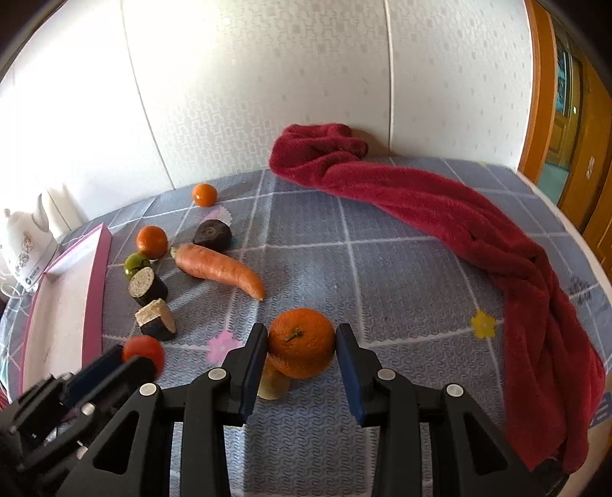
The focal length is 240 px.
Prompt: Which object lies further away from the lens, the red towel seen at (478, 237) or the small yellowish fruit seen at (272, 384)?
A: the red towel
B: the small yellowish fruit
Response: A

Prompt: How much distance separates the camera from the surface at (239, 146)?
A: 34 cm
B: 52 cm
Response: A

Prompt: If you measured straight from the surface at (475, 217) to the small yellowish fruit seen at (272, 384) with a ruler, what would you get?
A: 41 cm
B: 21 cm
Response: B

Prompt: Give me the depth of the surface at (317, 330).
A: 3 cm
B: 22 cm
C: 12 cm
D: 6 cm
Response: C

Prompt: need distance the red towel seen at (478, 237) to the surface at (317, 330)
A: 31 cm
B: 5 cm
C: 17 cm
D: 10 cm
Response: C

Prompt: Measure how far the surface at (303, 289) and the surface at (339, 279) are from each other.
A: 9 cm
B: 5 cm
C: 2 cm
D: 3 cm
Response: D

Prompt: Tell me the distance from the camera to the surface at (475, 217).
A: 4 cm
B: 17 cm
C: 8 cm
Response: B

